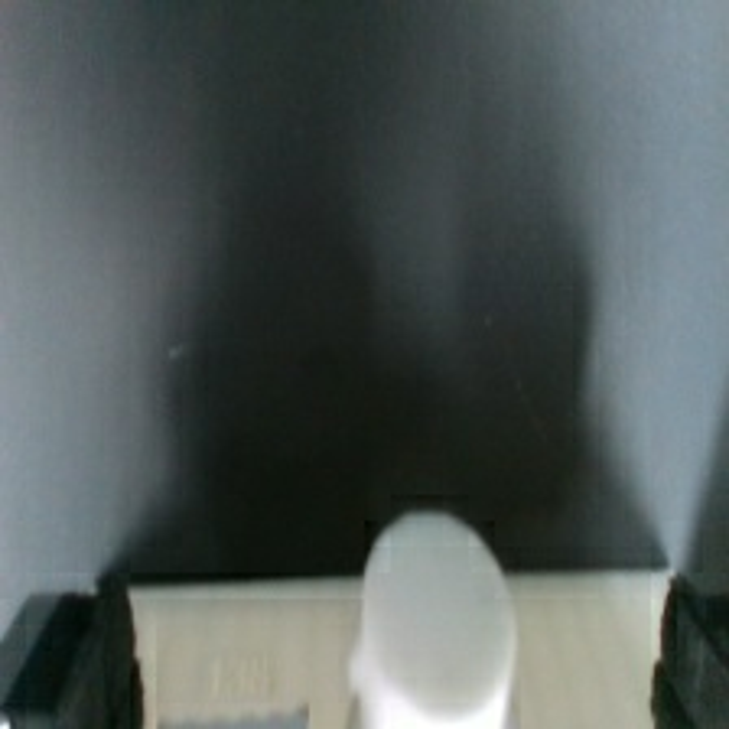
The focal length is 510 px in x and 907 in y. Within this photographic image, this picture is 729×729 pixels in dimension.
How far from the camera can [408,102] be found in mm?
82

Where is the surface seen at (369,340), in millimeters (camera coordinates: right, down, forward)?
(0, -2, 93)

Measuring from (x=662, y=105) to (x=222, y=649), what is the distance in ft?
0.285

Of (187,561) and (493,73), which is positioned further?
(187,561)

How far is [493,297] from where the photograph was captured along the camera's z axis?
0.305 feet

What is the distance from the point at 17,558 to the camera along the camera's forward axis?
0.100 metres

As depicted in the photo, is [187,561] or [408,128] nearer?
[408,128]

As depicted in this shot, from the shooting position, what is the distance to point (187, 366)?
0.092m

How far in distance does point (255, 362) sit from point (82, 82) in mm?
36

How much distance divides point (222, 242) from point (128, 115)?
17 millimetres

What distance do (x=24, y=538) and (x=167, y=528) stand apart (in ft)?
0.088

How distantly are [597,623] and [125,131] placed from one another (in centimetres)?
10.2

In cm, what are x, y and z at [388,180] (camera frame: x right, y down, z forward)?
(0.3, -1.7, 8.6)

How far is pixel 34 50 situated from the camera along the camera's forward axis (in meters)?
0.076

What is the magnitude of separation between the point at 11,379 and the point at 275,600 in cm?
5.1

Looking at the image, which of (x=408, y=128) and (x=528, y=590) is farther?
(x=528, y=590)

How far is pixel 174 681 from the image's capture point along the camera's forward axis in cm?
7.8

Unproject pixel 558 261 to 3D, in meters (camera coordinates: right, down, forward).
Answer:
(0.034, -0.010, 0.092)

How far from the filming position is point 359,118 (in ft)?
0.270

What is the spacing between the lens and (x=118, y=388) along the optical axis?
0.302 feet

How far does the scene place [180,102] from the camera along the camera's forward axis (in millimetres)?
80
